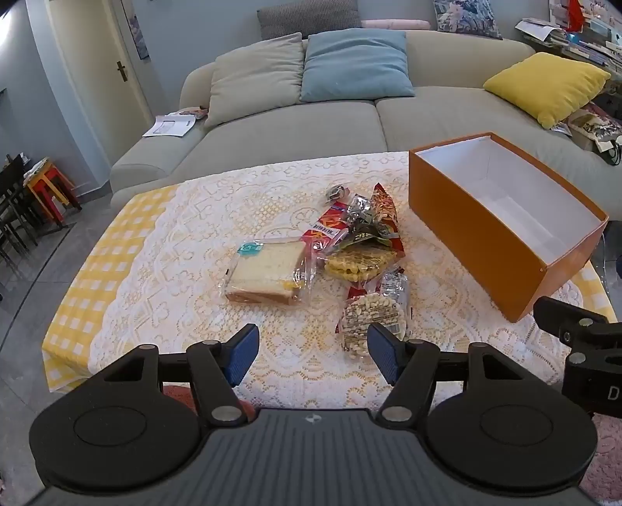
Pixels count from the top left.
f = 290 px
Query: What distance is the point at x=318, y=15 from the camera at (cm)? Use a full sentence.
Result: Seen from the camera, the point at x=318, y=15 lies at a depth of 100.7 cm.
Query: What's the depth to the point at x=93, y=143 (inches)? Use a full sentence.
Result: The point at x=93, y=143 lies at roughly 70.9 in from the camera.
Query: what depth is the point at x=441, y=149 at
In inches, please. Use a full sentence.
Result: Relative to the camera, the point at x=441, y=149 sits at a depth of 17.5 in.
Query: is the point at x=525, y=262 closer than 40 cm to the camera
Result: Yes.
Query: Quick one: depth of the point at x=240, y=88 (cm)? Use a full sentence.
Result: In camera coordinates, the point at x=240, y=88 has a depth of 102.4 cm.
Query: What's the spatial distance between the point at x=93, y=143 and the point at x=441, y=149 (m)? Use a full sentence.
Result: Measured point to point, the point at x=93, y=143 and the point at x=441, y=149 are 2.614 m apart.
